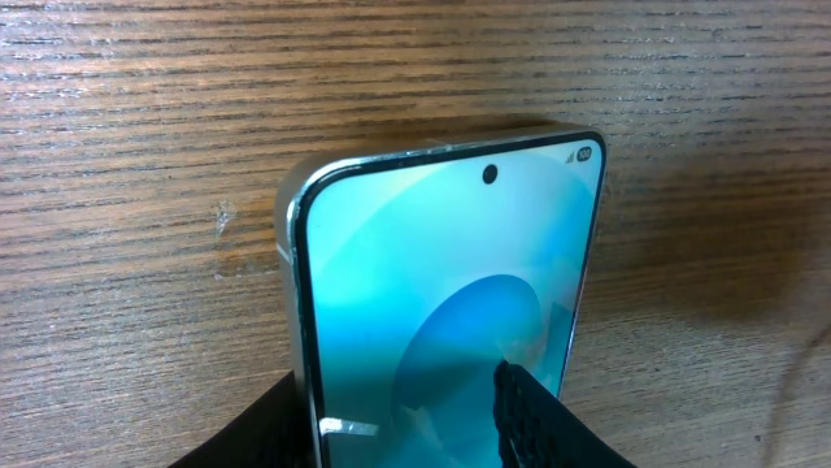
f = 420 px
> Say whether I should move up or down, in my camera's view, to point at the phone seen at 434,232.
Up
